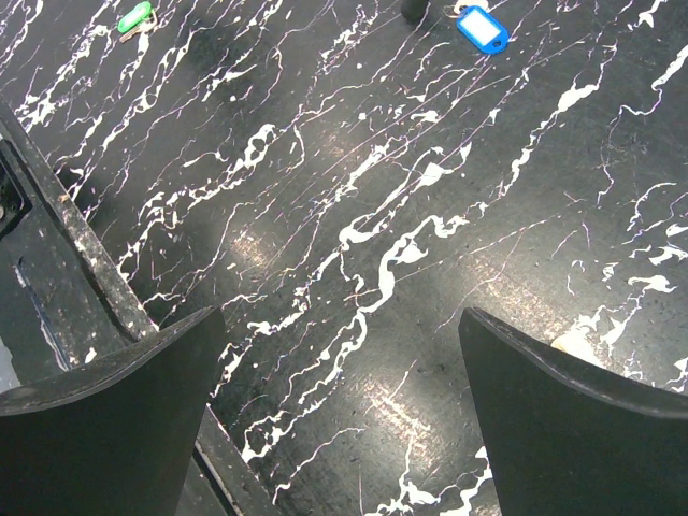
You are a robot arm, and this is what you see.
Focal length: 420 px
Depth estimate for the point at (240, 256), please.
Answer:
About 358 millimeters
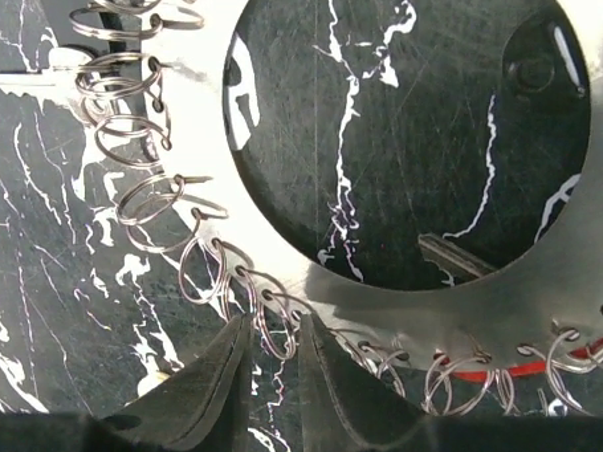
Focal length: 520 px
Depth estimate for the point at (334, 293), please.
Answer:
About 152 millimeters
